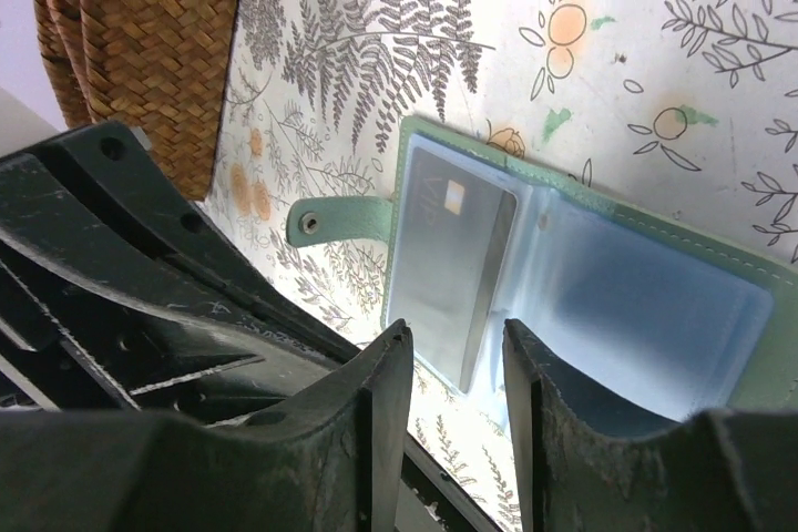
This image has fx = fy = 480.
The card holder at (698, 327) is fixed in place; which horizontal direction should the grey credit card at (457, 210) be shifted to reach it?
Answer:
right
Tell me whether the grey credit card at (457, 210) needs to go down or up in the image to reach the card holder at (698, 327).
Answer:
down
Does moving the gripper forward 2 cm result in the fingertips stopping short of the grey credit card at (457, 210)?
Answer:
yes
